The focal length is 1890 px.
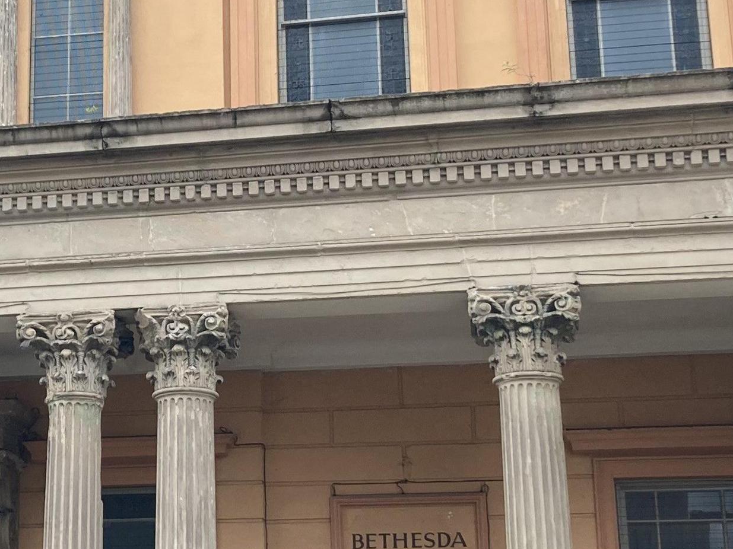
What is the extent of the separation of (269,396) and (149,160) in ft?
11.5

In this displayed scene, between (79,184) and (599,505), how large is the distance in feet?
19.2

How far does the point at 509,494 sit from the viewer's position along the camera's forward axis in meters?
15.4

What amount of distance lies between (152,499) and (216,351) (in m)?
3.35

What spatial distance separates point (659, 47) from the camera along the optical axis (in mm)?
18207

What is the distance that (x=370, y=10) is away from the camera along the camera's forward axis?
18484 millimetres

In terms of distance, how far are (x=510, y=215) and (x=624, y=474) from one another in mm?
3640

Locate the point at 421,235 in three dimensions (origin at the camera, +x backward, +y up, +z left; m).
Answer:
(-15.92, 0.33, -0.44)

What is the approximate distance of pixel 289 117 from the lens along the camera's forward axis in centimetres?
1589

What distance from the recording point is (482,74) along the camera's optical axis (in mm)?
18124

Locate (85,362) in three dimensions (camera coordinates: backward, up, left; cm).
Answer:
(-1601, -76, 238)

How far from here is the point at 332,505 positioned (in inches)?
725

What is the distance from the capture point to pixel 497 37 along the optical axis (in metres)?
18.2

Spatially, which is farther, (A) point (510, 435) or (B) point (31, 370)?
(B) point (31, 370)

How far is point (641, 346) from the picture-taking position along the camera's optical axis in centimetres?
1824

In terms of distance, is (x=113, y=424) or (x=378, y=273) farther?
(x=113, y=424)

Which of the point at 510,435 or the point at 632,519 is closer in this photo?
the point at 510,435

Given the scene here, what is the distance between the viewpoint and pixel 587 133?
1588 centimetres

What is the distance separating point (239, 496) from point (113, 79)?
167 inches

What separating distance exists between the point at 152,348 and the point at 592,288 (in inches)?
144

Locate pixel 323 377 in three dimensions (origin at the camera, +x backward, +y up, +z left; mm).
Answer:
(-18794, -1011, 428)
